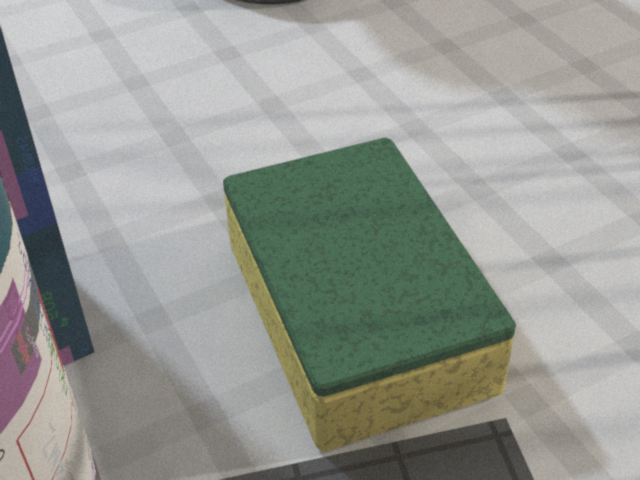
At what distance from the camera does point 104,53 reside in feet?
1.598

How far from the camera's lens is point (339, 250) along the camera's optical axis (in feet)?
1.088

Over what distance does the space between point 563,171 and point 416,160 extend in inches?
2.48

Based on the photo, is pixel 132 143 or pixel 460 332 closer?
pixel 460 332

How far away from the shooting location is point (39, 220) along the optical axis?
29.9 cm

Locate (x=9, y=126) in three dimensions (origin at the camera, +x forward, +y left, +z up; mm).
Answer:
(273, 88, 32)

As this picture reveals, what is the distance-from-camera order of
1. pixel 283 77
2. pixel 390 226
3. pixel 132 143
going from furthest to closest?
pixel 283 77 → pixel 132 143 → pixel 390 226

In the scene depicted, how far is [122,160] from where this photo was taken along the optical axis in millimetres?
426

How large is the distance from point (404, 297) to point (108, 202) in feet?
0.497

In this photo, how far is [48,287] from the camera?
1.040ft

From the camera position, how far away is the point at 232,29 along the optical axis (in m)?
0.501

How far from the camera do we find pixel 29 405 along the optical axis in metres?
0.185

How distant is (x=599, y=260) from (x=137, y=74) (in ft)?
0.779

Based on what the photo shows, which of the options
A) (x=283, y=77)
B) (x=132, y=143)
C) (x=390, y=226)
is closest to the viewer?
(x=390, y=226)

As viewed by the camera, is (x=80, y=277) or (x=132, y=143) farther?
(x=132, y=143)

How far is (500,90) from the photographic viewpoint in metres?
0.458

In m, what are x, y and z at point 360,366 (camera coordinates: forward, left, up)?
(0.296, -0.012, -0.039)

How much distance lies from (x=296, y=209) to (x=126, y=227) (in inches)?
3.37

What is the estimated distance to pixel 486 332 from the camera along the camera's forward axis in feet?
0.998

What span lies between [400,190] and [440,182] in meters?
0.062

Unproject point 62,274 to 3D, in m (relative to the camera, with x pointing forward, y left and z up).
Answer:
(0.317, 0.084, -0.011)

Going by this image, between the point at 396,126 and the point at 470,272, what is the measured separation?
5.24 inches
